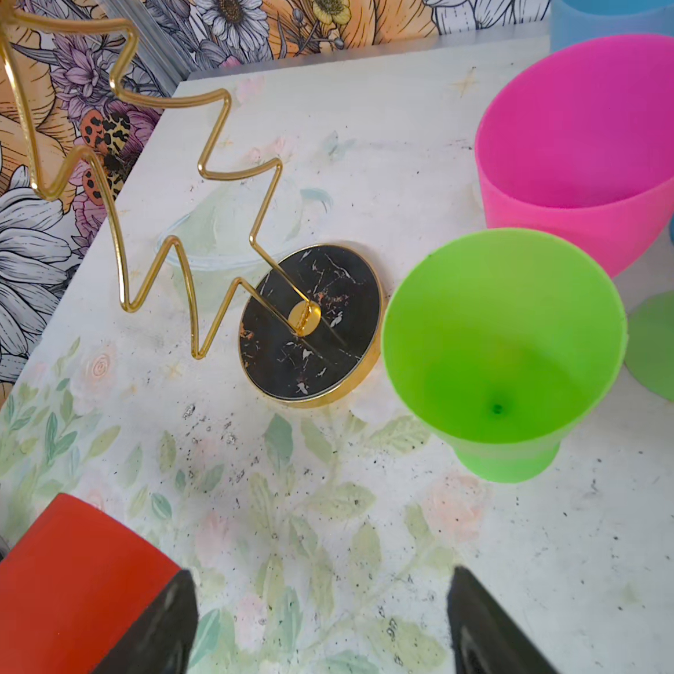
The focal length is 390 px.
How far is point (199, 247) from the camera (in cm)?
51.0
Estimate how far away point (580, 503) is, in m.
0.251
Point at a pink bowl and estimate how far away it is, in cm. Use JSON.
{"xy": [600, 131], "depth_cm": 19.3}
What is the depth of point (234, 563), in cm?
34.5
